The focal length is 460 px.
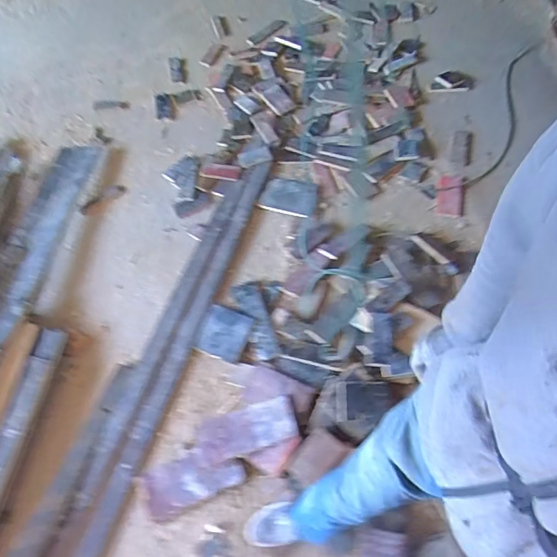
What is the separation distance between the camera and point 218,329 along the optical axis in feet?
5.437

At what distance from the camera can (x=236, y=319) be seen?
65.59 inches

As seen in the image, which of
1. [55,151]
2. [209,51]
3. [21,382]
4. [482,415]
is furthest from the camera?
[209,51]

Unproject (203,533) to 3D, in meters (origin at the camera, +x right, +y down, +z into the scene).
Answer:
(-0.220, 0.753, 1.360)

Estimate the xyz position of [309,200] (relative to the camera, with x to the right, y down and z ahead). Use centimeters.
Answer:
(13.0, -32.4, 191.1)

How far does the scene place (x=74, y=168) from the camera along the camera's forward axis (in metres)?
2.138

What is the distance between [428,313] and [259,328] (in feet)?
1.919

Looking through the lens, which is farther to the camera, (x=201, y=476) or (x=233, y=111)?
(x=233, y=111)

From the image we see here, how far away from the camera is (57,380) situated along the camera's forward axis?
1.594 metres

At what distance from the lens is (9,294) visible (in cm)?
175.0

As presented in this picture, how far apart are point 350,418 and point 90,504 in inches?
32.89

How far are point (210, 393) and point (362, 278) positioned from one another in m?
0.673

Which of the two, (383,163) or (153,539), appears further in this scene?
(383,163)

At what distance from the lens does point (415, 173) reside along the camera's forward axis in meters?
1.902

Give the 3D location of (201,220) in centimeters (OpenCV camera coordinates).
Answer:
(-32.4, -24.5, 192.9)

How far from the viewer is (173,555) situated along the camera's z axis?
53.07 inches

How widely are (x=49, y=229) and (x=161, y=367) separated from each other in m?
0.817

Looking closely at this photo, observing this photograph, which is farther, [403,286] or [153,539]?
[403,286]

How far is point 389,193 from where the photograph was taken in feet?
6.241

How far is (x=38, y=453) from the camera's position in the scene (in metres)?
1.474

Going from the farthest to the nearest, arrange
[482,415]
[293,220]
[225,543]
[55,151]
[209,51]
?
[209,51] → [55,151] → [293,220] → [225,543] → [482,415]

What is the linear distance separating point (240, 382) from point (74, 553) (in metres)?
0.685

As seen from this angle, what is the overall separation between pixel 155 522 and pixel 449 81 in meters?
2.133
